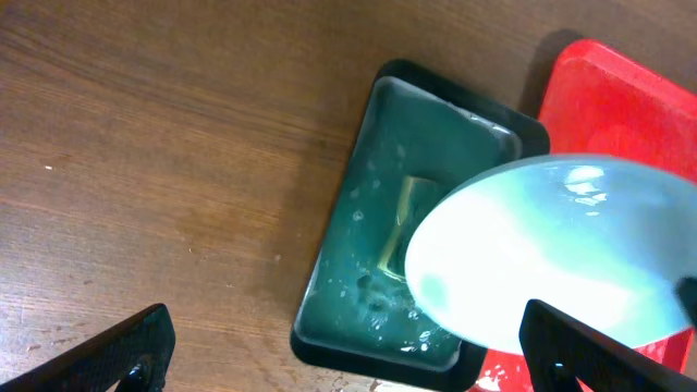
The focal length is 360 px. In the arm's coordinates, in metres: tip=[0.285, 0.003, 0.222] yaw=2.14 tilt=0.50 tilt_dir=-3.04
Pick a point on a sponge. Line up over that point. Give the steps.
Sponge: at (403, 222)
Spot straight below the gripper: (285, 230)
Offset right in the image ≈ 0.111 m
Offset up in the image ≈ 0.006 m
Image right, in the arm's axes = (cos(yaw), sin(yaw)) = (cos(2.14), sin(2.14)) = (-0.539, 0.842)
Image up, in the arm's axes = (-sin(yaw), cos(yaw)) = (-0.842, -0.539)
Move = offset right · image right + offset up · image up = 0.111 · (-0.539, 0.842) + 0.006 · (-0.842, -0.539) = (-0.065, 0.090) m
Goal = tip + move = (0.285, 0.003) + (-0.065, 0.090) = (0.220, 0.093) m
Length of the move = √((-0.065)² + 0.090²) = 0.111 m
Lined up before moving (within 0.02 m)? 0.111 ≥ 0.02, so no
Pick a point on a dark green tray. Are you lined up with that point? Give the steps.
Dark green tray: at (359, 284)
Spot straight below the gripper: (285, 230)
Offset right in the image ≈ 0.070 m
Offset up in the image ≈ -0.053 m
Image right, in the arm's axes = (cos(yaw), sin(yaw)) = (cos(2.14), sin(2.14)) = (-0.539, 0.842)
Image up, in the arm's axes = (-sin(yaw), cos(yaw)) = (-0.842, -0.539)
Move = offset right · image right + offset up · image up = 0.070 · (-0.539, 0.842) + (-0.053) · (-0.842, -0.539) = (0.007, 0.088) m
Goal = tip + move = (0.285, 0.003) + (0.007, 0.088) = (0.292, 0.091) m
Length of the move = √(0.007² + 0.088²) = 0.088 m
Lined up (within 0.02 m)? 0.088 ≥ 0.02, so no
